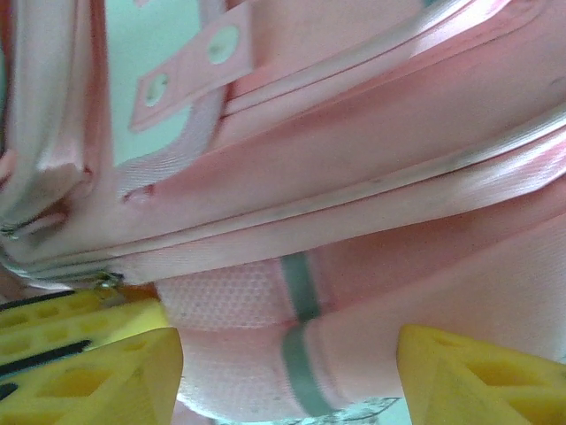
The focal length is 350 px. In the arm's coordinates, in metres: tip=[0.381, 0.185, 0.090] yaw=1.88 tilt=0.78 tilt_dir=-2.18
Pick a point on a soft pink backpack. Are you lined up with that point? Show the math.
Soft pink backpack: at (325, 174)
Going straight down, the gripper lands at: (314, 334)
Offset right in the picture ≈ 0.009 m
Offset up in the picture ≈ 0.048 m
Picture right, in the arm's axes = (cos(yaw), sin(yaw)) = (cos(1.88), sin(1.88)) = (-0.304, 0.953)
Picture up, in the arm's axes = (-sin(yaw), cos(yaw)) = (-0.953, -0.304)
Move = offset right × picture right + offset up × picture up = 0.009 × (-0.304, 0.953) + 0.048 × (-0.953, -0.304) = (-0.048, -0.006) m
Target = tip + move = (0.381, 0.185) + (-0.048, -0.006) = (0.333, 0.179) m
Length of the move = √((-0.048)² + (-0.006)²) = 0.048 m
Lined up (within 0.02 m)? 0.048 ≥ 0.02, so no
